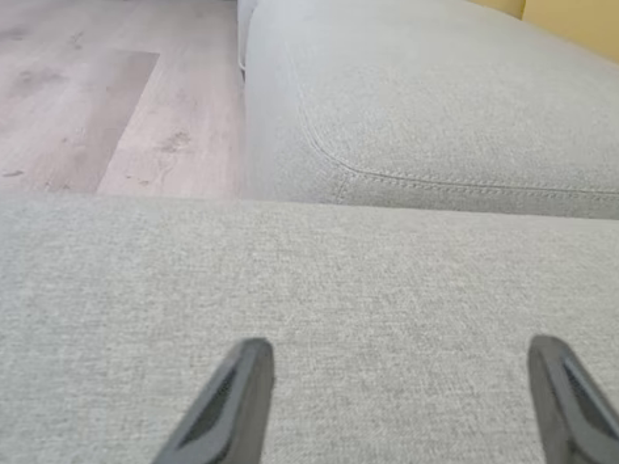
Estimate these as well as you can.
In the depth comparison of the spot at pixel (597,274) and the spot at pixel (30,53), the closer one is the spot at pixel (597,274).
Along the camera's viewing axis, the spot at pixel (260,226) is 0.29 metres out.
The distance between the camera and the spot at pixel (555,379) comes out to 0.09 metres.
